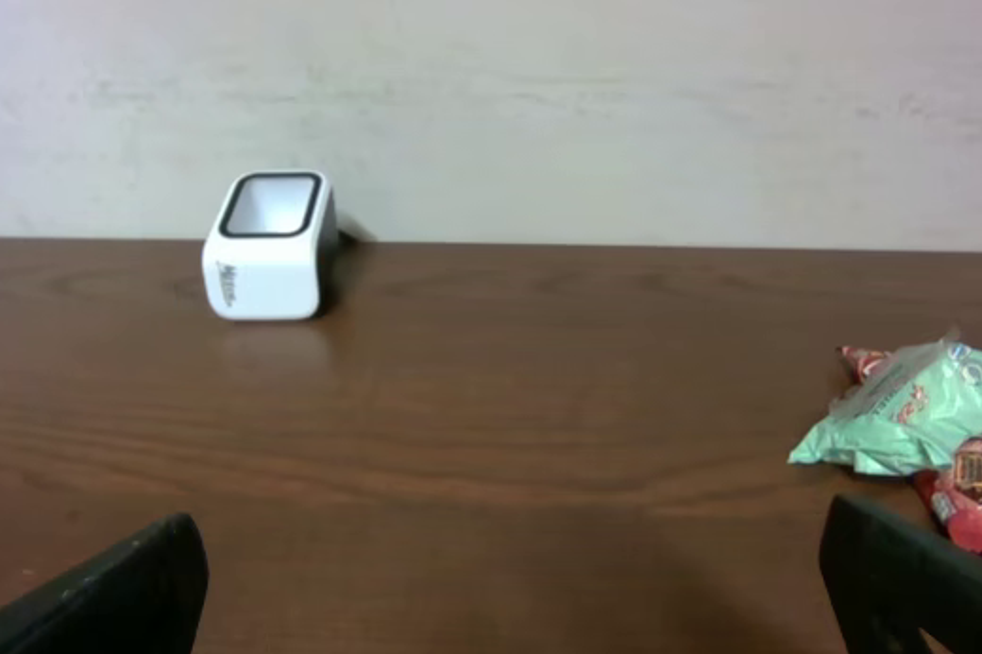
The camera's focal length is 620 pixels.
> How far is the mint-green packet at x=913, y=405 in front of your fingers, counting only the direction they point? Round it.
Around 21 cm to go.
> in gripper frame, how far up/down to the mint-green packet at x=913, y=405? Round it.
It's 9 cm down.
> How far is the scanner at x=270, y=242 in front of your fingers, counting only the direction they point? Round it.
Around 37 cm to go.
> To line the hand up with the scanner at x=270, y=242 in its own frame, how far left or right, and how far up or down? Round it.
Move the gripper 17 cm left and 5 cm down.
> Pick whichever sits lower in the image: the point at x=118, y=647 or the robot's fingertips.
The point at x=118, y=647 is lower in the image.
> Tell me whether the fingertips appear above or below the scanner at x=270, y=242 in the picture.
In the picture, the fingertips are below the scanner at x=270, y=242.
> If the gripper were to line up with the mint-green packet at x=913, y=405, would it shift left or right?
I'm going with right.
